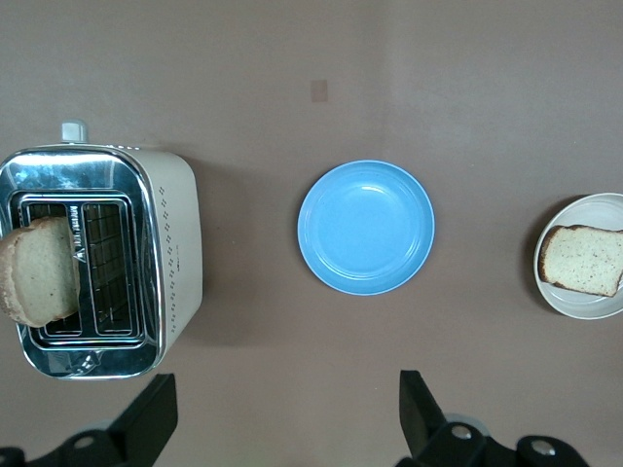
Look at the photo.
Between the toaster @ (97, 261) and the glossy blue plate @ (365, 227), what's closest to the camera?
A: the toaster B: the glossy blue plate
A
I'd like to know the distance between the toaster @ (97, 261) and the glossy blue plate @ (365, 227).
A: 548 mm B: 349 mm
B
What's the as-the-crow-flies distance from the point at (26, 426) to the point at (553, 285)?
A: 217 mm B: 872 mm C: 435 mm
B
Depth of the point at (26, 426) from the viewer?
A: 611 mm B: 1197 mm
A
The point at (499, 356) is how far from the camera?
A: 198 mm B: 617 mm C: 350 mm
B
What distance is the point at (581, 315) from the camera at?
A: 582 mm B: 396 mm
A
Tell me how far into the scene the point at (553, 285) sits, measured from the camera.
A: 885 mm B: 250 mm C: 381 mm D: 581 mm
D
